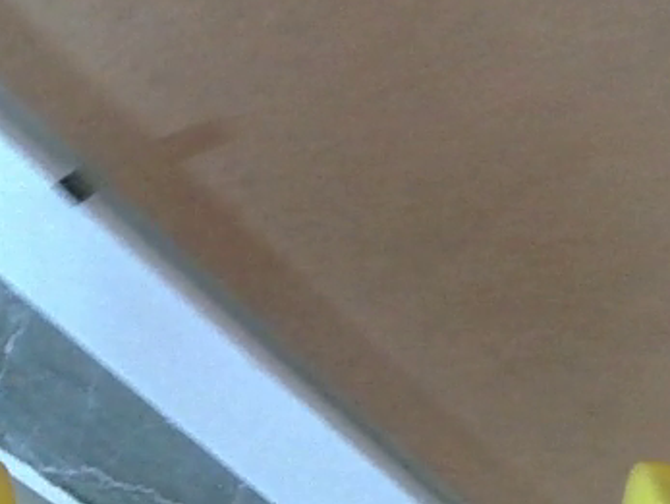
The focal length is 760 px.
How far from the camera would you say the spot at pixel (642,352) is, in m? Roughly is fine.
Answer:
0.13 m
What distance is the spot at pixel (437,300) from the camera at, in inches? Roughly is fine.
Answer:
5 in
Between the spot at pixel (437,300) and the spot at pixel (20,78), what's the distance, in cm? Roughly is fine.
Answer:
7 cm
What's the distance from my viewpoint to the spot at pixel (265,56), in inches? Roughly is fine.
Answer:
4 in
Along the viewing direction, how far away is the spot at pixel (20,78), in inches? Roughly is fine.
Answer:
4 in
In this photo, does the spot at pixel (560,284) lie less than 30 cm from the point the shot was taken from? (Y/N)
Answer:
Y
